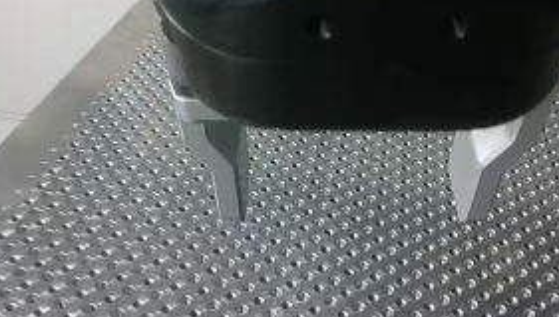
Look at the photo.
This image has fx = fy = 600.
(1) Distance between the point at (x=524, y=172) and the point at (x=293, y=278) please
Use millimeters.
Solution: About 258 mm, straight-line.
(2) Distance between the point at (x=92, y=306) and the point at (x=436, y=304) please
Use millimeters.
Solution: About 240 mm, straight-line.
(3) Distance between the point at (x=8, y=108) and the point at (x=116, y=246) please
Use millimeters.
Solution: About 1449 mm, straight-line.
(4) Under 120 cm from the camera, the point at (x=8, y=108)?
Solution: no
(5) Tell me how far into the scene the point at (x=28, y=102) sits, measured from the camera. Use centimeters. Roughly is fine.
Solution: 172 cm.
